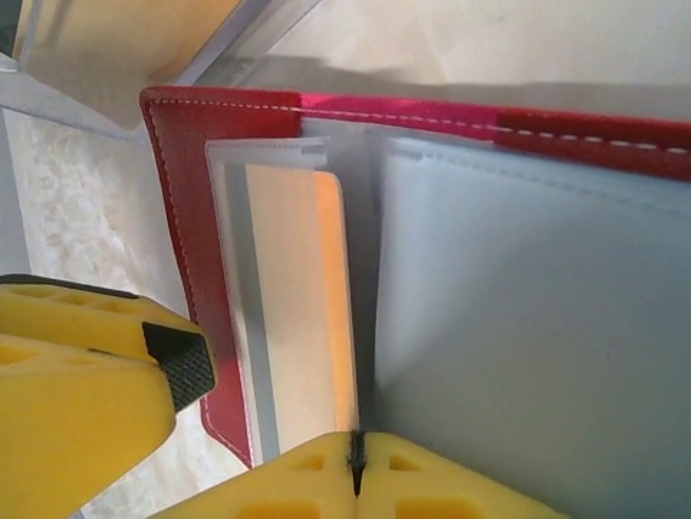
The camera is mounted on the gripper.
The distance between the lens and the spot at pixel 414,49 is 3.4 in.
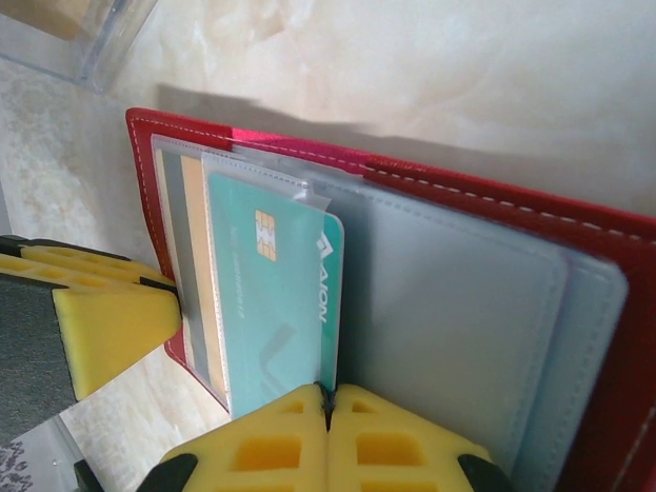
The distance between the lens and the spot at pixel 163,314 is 5.7 in.
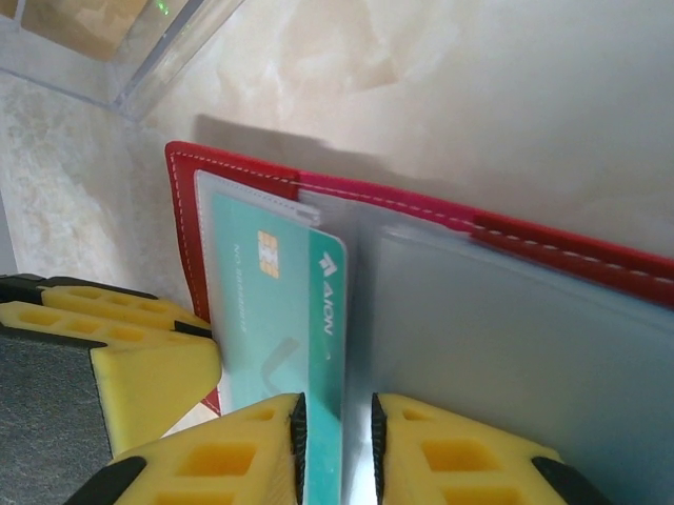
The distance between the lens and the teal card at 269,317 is 4.4 in.
